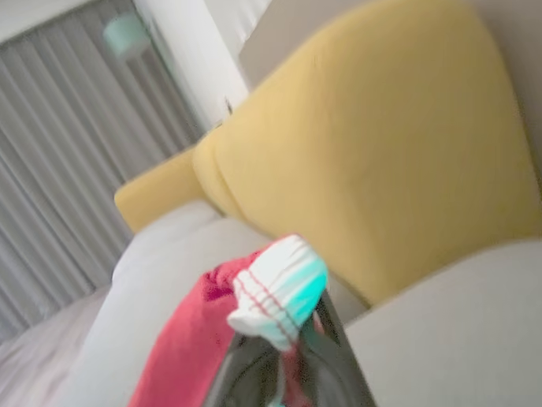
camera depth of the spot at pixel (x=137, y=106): 3.50 m.
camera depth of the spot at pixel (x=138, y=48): 2.99 m.
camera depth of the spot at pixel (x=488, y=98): 0.54 m.
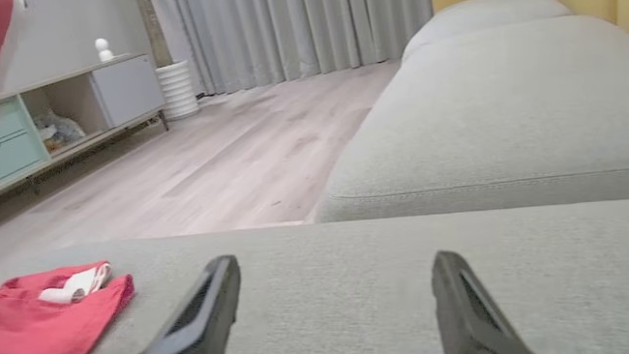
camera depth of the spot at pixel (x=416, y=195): 0.56 m.
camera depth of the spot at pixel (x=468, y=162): 0.56 m.
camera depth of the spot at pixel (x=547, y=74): 0.76 m.
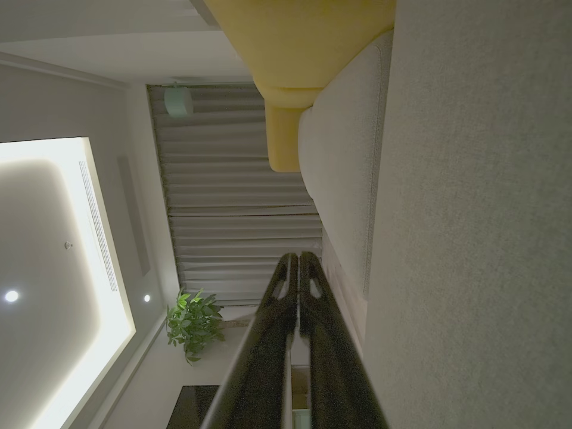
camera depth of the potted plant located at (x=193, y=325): 3.38 m.
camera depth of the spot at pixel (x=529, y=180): 0.14 m.
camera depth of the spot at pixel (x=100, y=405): 2.72 m.
